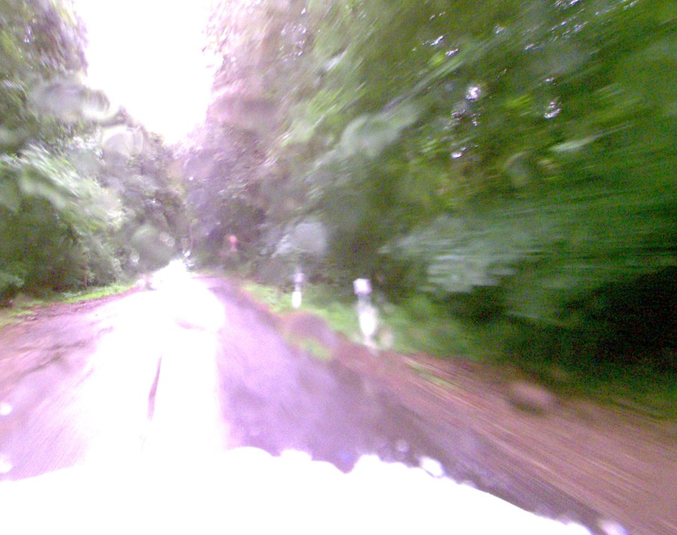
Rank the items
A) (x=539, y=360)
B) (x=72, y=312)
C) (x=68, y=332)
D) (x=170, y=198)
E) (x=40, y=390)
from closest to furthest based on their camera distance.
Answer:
(x=40, y=390), (x=539, y=360), (x=68, y=332), (x=72, y=312), (x=170, y=198)

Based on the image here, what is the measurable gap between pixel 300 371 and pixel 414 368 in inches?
58.6

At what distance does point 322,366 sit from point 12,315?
1323 cm

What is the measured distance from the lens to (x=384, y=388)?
6599 mm

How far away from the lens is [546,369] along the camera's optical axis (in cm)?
760

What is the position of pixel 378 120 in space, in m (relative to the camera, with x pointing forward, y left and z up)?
(8.73, -0.54, 2.29)

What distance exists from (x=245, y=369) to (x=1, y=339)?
21.6ft

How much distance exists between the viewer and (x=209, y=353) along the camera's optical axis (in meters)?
8.49

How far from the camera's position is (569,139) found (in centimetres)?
816

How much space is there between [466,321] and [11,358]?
8.73 metres

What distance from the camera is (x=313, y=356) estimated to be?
8.53m

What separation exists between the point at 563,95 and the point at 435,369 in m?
3.67

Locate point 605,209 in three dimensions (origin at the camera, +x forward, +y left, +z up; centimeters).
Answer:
(638, -267, 60)

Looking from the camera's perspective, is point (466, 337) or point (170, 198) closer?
point (466, 337)

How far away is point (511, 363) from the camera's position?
819 cm

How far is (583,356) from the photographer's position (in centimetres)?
834

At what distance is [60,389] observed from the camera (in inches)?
231

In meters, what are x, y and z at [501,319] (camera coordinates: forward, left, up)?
(11.61, -3.04, -1.02)

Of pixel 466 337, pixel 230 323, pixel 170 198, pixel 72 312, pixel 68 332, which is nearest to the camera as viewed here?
pixel 466 337

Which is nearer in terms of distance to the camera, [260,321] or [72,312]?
[260,321]

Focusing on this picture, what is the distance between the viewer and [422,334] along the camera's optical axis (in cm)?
1010

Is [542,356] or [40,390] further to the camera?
[542,356]

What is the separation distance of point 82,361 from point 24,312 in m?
11.4
